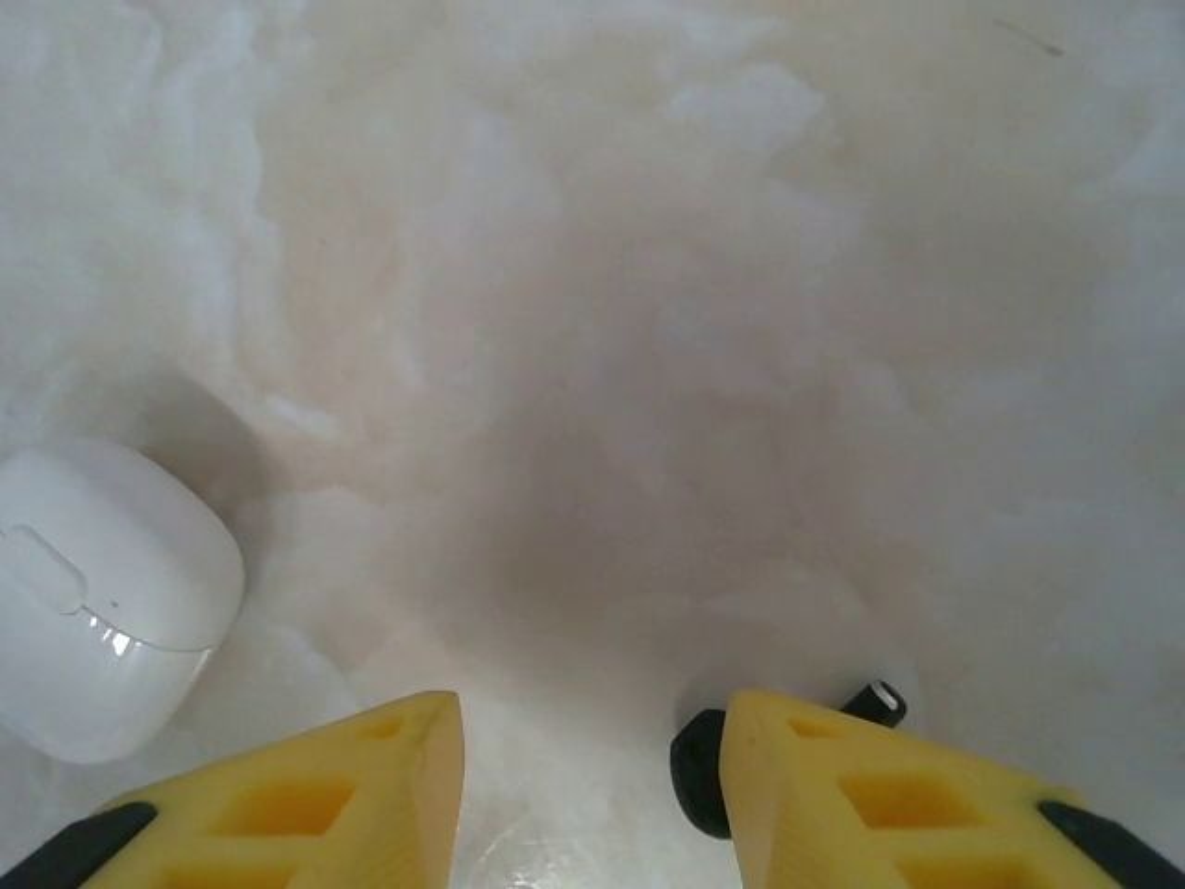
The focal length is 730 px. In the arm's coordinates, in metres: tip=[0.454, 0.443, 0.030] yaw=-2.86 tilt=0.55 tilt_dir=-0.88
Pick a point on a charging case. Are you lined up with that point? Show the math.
Charging case: pixel (121, 569)
Going straight down, the gripper lands at: (622, 693)
Offset right in the picture ≈ -0.069 m
Offset up in the picture ≈ 0.019 m
Picture right, in the arm's axes = (cos(yaw), sin(yaw)) = (cos(-2.86), sin(-2.86)) = (-0.961, -0.278)
Picture up, in the arm's axes = (-sin(yaw), cos(yaw)) = (0.278, -0.961)
Move = offset right * picture right + offset up * picture up = -0.069 * (-0.961, -0.278) + 0.019 * (0.278, -0.961) = (0.072, 0.001) m
New position = tip + move = (0.454, 0.443) + (0.072, 0.001) = (0.526, 0.444) m
Distance to move = sqrt(0.072^2 + 0.001^2) = 0.072 m
Lined up (within 0.02 m)? 0.072 >= 0.02, so no
